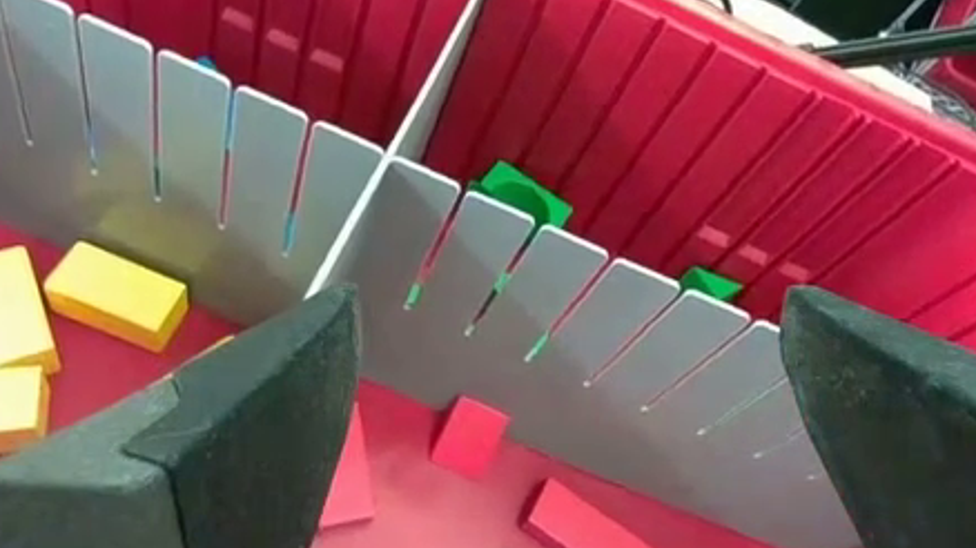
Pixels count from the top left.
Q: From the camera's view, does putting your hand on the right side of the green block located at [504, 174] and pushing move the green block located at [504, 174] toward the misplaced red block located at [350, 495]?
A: yes
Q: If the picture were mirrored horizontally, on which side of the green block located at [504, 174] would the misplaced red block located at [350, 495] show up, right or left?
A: right
